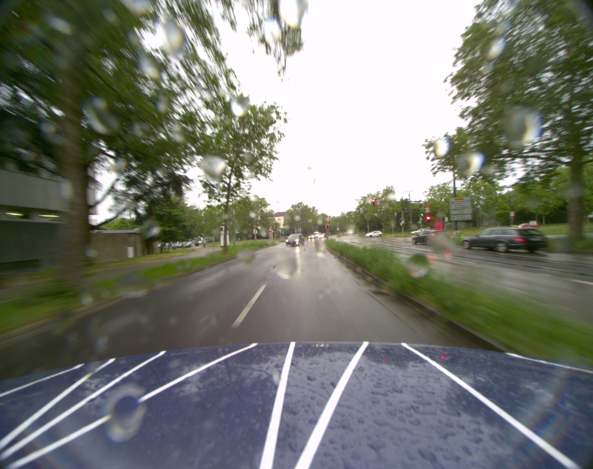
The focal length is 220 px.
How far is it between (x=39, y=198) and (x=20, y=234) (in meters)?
2.24

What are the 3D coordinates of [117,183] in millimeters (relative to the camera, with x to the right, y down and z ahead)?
(-11020, -3134, 13056)

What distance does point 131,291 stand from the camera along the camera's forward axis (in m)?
6.43

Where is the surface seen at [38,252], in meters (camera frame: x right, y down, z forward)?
(-15.63, 1.07, 12.80)

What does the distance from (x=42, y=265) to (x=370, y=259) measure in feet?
62.7

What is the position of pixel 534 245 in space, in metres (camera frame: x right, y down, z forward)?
(12.76, 0.58, 11.83)

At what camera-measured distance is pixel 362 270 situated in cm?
867

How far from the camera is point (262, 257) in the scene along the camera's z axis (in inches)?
653

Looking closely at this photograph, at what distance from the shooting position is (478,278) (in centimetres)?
2363

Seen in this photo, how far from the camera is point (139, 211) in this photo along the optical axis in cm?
1603

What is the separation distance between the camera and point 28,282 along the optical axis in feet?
30.2

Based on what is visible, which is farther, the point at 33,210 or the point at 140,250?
the point at 140,250

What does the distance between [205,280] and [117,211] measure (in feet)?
28.2

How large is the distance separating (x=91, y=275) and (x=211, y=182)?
400 inches

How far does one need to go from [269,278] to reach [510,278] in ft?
27.2

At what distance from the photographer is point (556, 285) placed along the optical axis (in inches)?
258

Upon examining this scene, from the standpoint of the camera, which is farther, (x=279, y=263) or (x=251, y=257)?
(x=251, y=257)

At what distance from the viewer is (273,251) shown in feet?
68.8

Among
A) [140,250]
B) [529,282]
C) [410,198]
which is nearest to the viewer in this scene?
[529,282]

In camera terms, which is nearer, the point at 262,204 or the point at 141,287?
the point at 141,287

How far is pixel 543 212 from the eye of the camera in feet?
142

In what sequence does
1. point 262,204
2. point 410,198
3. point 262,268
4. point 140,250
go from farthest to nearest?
point 262,204 → point 410,198 → point 140,250 → point 262,268

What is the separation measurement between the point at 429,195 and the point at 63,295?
224 ft
